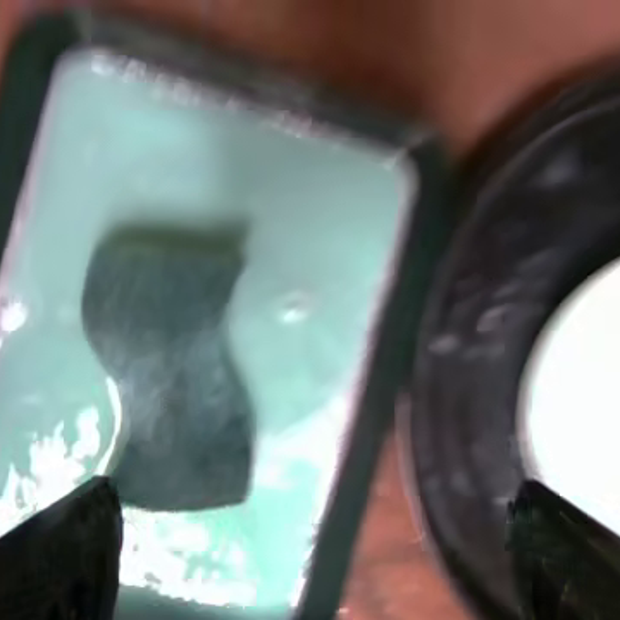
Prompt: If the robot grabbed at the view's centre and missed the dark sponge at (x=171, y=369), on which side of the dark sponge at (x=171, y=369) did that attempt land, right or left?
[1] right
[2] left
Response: [1] right

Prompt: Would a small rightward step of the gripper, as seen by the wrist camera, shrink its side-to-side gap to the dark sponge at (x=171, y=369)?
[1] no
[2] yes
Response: [1] no

